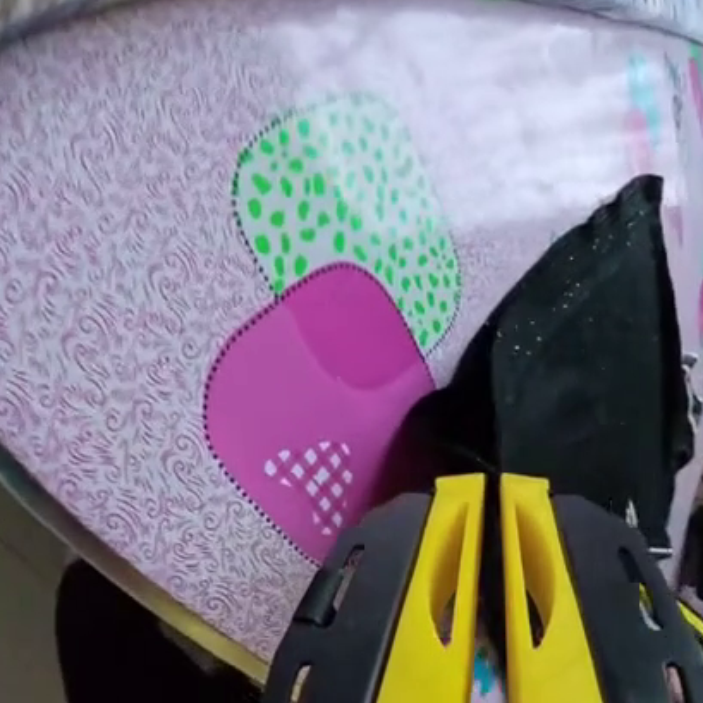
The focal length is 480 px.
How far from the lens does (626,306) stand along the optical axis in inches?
20.69

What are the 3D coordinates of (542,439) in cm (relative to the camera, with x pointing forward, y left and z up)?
(38.7, -16.1, -7.1)

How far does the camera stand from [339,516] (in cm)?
24.5

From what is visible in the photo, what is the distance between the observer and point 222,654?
19.6cm

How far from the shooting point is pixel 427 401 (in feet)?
0.958

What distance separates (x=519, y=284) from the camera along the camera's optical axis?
0.365m

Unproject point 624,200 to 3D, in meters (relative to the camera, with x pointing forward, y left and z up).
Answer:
(0.517, -0.307, 0.199)

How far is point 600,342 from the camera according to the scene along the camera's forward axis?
47.4cm

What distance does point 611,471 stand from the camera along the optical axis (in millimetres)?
504

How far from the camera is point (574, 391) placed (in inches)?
17.11

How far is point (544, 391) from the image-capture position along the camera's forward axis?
390mm
